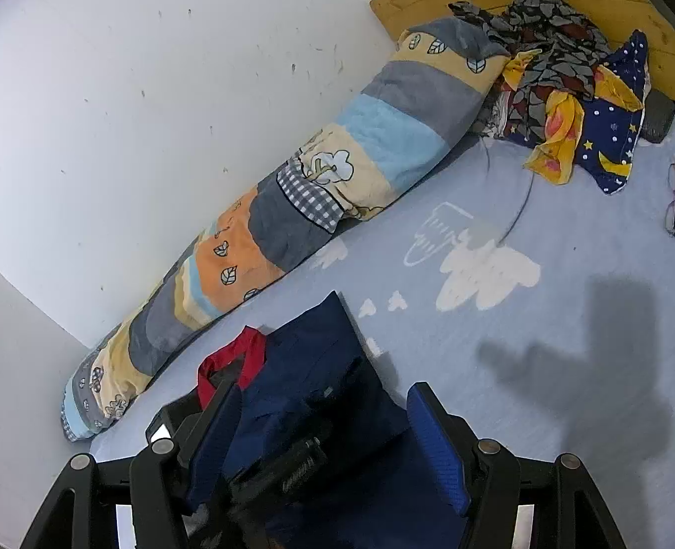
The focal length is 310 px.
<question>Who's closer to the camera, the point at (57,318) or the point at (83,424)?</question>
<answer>the point at (83,424)</answer>
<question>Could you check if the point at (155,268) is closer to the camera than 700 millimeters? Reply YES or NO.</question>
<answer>NO</answer>
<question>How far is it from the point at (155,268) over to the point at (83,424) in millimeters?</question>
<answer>647 millimeters</answer>
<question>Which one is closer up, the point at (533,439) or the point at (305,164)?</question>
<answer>the point at (533,439)</answer>
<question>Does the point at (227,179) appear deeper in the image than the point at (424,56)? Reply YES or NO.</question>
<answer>YES</answer>
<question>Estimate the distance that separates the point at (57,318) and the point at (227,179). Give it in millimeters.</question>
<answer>1031 millimeters</answer>
